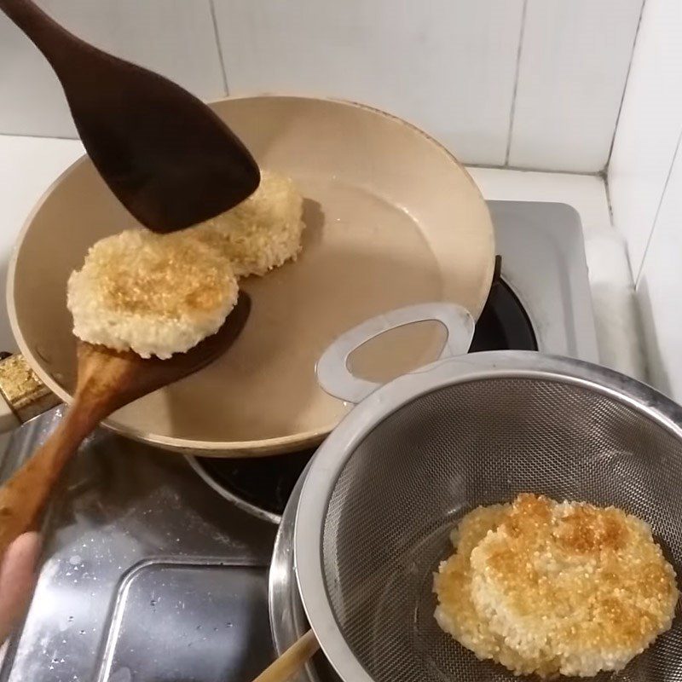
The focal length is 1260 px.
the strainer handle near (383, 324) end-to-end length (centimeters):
8.3
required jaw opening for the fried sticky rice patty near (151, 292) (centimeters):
9.7
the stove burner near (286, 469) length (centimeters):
20.5
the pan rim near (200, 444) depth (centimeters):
67.2
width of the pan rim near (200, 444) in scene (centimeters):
25.0
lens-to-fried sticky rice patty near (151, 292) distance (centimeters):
71.5
